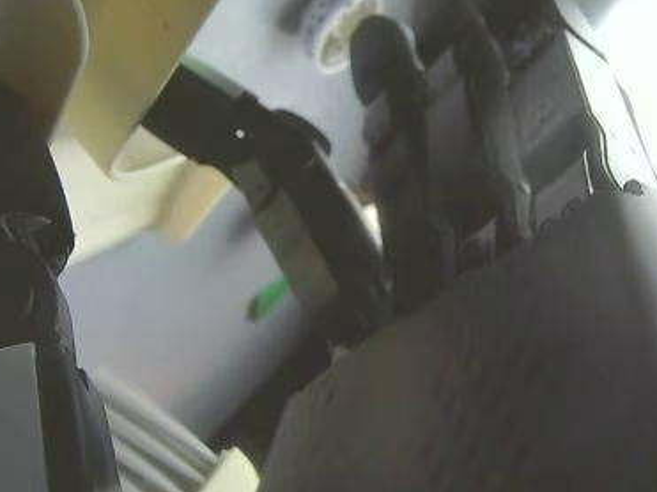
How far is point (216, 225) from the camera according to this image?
1.130 feet

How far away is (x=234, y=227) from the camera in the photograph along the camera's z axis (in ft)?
1.199

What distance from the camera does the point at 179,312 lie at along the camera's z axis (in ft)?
1.286

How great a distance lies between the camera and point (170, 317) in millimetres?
385

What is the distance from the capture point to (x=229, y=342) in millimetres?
532

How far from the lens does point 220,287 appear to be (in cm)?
42.0

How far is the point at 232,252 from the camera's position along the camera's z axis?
39.4 cm
